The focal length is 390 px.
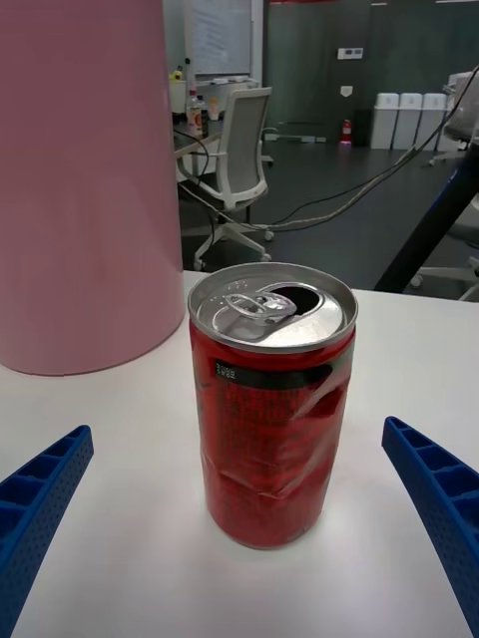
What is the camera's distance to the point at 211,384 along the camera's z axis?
11.5 centimetres

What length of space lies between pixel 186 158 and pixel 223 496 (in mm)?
2444

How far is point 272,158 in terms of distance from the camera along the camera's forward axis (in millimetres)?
5167

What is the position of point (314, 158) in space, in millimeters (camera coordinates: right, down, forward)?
(1046, -2180, 5168)

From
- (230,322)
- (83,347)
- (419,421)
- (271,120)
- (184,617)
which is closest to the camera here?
(230,322)

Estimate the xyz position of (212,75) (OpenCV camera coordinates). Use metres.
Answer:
(-0.199, -2.052, 3.216)

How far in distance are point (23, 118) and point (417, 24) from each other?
6.749m

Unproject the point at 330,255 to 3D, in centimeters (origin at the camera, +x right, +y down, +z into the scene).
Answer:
(61.4, -43.0, 253.7)

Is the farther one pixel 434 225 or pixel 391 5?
pixel 391 5

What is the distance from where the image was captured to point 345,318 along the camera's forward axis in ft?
0.381

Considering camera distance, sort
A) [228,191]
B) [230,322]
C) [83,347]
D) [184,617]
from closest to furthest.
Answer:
1. [230,322]
2. [184,617]
3. [83,347]
4. [228,191]

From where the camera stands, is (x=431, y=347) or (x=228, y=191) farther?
(x=228, y=191)

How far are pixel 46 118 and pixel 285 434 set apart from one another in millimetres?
168

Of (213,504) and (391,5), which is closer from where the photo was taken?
(213,504)

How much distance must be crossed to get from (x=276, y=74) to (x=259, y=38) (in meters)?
0.566

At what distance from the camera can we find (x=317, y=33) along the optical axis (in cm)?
557.4

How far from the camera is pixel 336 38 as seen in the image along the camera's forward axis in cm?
551.8

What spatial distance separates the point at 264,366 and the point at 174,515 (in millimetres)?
104

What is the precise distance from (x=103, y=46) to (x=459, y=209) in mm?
508

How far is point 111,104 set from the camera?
18.4 centimetres

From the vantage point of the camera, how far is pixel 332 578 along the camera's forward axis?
14.7 cm

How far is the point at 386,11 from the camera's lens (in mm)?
5166

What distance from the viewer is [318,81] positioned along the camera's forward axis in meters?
5.845
